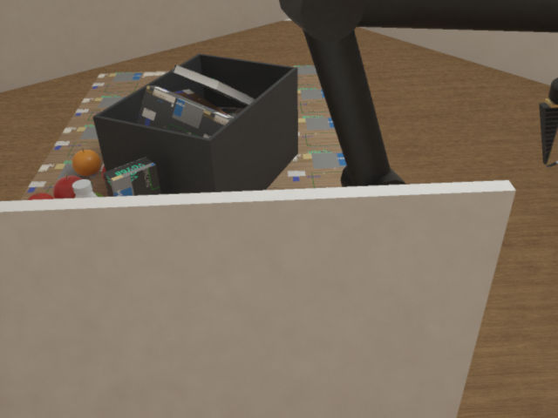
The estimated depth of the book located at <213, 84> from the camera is 108 cm.
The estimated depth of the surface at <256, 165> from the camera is 115 cm.
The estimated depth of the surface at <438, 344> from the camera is 70 cm.
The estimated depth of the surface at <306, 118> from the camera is 152 cm.
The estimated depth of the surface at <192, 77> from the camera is 111 cm.
